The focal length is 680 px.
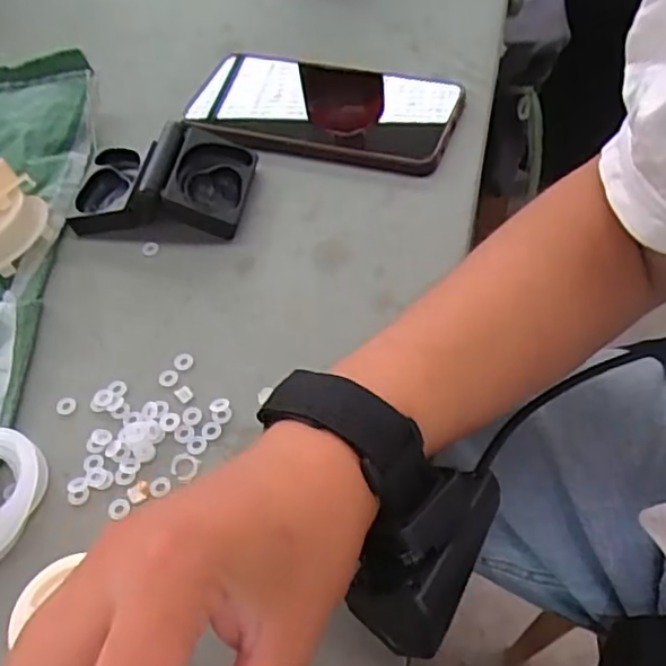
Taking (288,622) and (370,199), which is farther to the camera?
(370,199)

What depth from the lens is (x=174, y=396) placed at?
32.4cm

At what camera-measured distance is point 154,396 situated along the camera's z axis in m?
0.326

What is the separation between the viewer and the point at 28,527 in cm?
28.9

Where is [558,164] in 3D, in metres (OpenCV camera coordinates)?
(0.335, -0.249, 1.027)

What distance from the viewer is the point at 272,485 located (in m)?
0.194

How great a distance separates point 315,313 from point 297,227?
65 millimetres

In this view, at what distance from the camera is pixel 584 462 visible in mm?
360

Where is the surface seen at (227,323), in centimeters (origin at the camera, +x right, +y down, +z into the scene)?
(-5.4, -0.4, 35.1)

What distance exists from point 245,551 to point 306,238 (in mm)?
235

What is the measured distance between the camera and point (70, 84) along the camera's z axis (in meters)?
0.443

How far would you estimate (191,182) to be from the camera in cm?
38.5

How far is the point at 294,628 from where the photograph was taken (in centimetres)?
18.0

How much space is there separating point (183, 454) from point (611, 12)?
31.95 inches

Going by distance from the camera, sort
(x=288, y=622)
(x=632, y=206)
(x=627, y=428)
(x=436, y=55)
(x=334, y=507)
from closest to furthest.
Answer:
(x=288, y=622)
(x=334, y=507)
(x=632, y=206)
(x=627, y=428)
(x=436, y=55)

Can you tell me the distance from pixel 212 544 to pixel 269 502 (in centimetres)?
2.4

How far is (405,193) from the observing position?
39.6 centimetres

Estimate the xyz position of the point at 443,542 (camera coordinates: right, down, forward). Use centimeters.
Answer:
(3.8, 7.2, 22.7)

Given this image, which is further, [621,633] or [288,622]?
[621,633]

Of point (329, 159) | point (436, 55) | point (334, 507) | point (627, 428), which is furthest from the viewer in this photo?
point (436, 55)

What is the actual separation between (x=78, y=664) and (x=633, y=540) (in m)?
0.298

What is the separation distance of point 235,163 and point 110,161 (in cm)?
7.7

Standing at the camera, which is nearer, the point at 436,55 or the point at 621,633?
the point at 621,633
